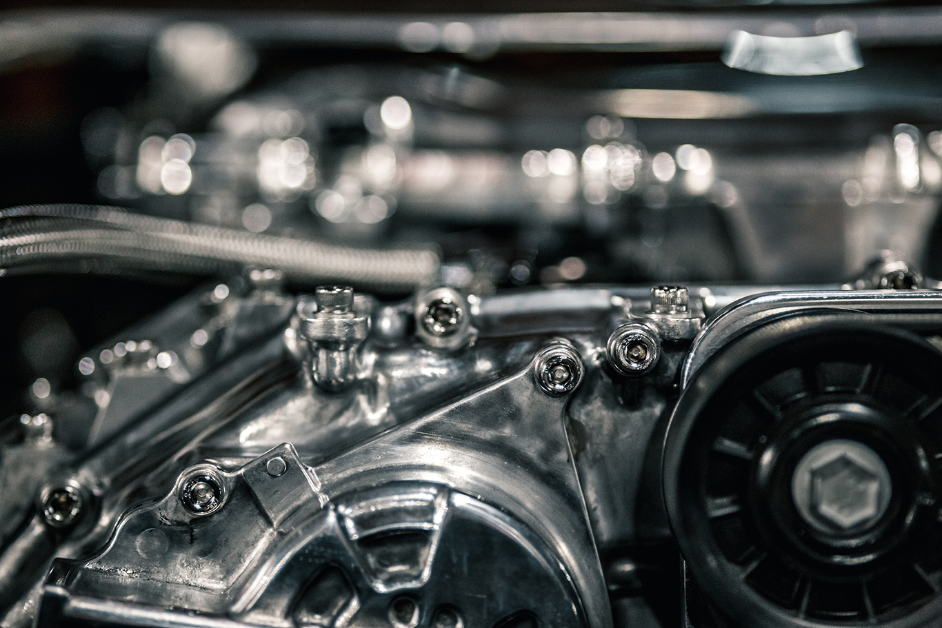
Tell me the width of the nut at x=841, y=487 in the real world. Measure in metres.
0.023 metres.
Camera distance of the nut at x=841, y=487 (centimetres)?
25.0 centimetres.
